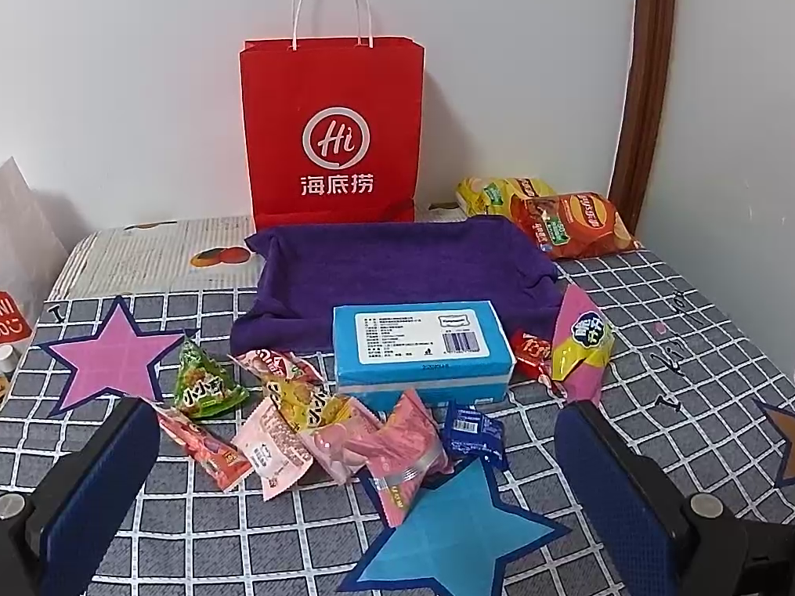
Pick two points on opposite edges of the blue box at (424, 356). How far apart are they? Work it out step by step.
True span ≈ 15.5 cm
Endpoints: (335, 360), (511, 354)
Span in the image = √((511 - 335)² + (360 - 354)²) = 176 px
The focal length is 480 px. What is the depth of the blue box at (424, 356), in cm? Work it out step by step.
Depth = focal length · true span / span in the image = 480 · 15.5 / 176 = 42.3 cm
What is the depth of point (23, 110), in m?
0.581
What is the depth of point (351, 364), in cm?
39.8
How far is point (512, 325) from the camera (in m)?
0.494
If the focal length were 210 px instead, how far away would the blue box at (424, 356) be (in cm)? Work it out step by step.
Depth = focal length · true span / span in the image = 210 · 15.5 / 176 = 18.5 cm
